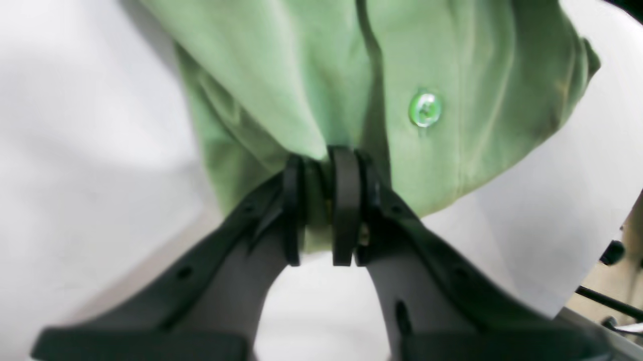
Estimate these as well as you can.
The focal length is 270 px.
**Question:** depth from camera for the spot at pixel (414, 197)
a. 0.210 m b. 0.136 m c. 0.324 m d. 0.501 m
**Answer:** b. 0.136 m

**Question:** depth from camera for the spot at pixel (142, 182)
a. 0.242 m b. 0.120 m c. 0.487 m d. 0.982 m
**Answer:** b. 0.120 m

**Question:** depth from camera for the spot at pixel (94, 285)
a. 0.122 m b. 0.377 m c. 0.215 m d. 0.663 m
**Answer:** a. 0.122 m

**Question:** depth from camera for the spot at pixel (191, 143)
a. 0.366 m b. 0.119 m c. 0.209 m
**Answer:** b. 0.119 m

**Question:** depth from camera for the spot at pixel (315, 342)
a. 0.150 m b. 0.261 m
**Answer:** a. 0.150 m

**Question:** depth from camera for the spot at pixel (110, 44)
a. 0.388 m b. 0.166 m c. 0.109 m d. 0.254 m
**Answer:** c. 0.109 m

